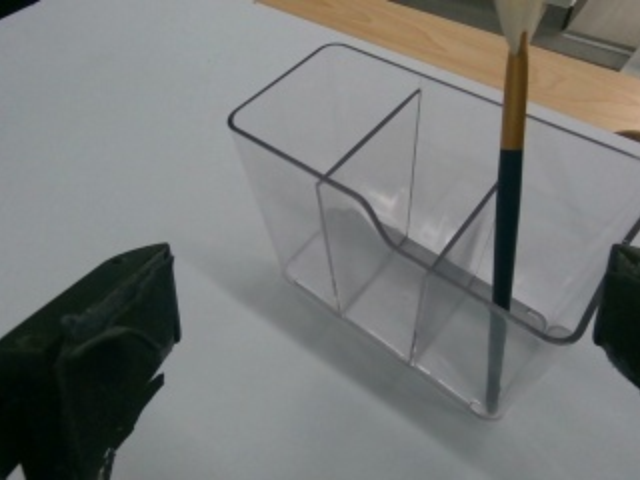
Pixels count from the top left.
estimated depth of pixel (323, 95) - 7.1 in.
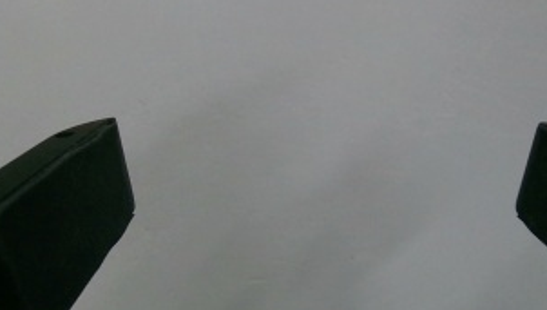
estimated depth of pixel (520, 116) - 7.9 in.
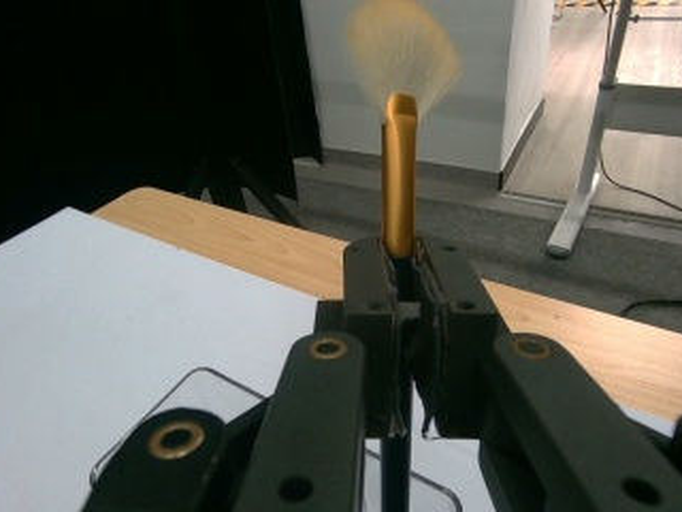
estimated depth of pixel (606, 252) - 54.8 in.
